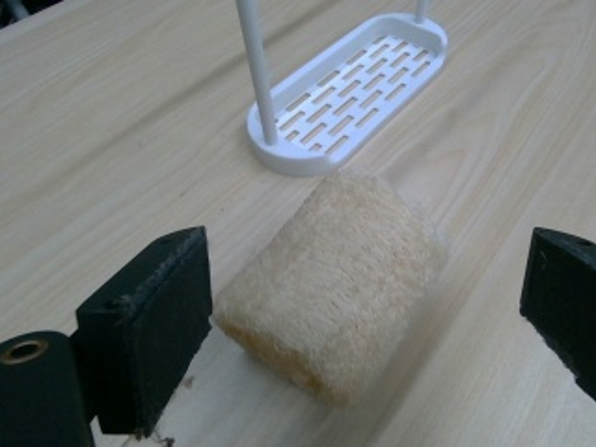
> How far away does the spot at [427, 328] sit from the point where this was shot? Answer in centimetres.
The spot at [427, 328] sits about 18.0cm away.
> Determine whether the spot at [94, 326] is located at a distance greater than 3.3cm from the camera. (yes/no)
yes
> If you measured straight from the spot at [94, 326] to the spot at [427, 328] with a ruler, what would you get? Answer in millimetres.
approx 150mm
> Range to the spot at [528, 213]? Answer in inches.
8.2in, roughly.
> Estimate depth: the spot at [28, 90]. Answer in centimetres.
About 30.1cm.
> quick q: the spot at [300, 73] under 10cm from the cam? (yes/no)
no
